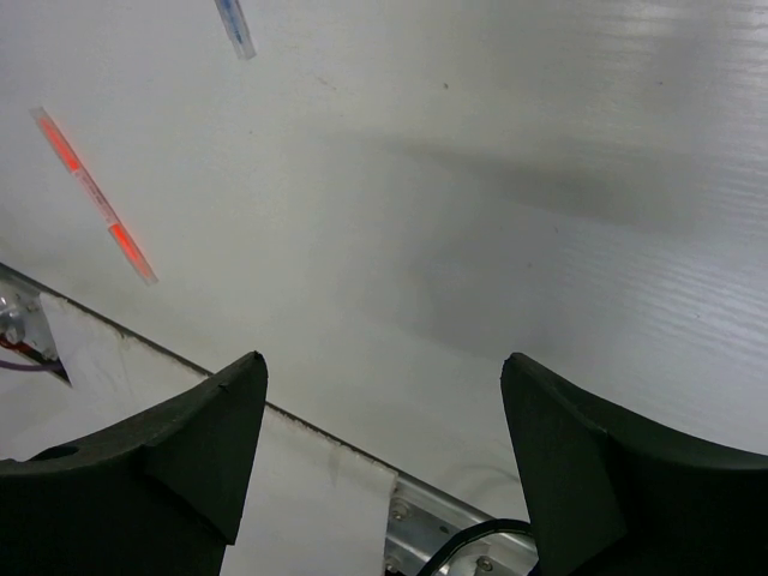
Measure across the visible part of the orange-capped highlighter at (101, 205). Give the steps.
Real size ≈ 15.4 cm
Opposite edges: (36, 109), (153, 283)
Size in the image = sqrt((153 - 36)^2 + (283 - 109)^2) = 210 px
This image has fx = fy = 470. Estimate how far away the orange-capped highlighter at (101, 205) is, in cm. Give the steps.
Depth = focal length * real size / size in the image = 470 * 15.4 / 210 = 34.5 cm
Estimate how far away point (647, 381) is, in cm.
20.7
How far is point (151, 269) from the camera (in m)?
0.362
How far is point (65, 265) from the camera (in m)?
0.430
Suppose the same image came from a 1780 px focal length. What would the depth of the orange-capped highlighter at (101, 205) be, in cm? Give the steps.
Depth = focal length * real size / size in the image = 1780 * 15.4 / 210 = 130.5 cm
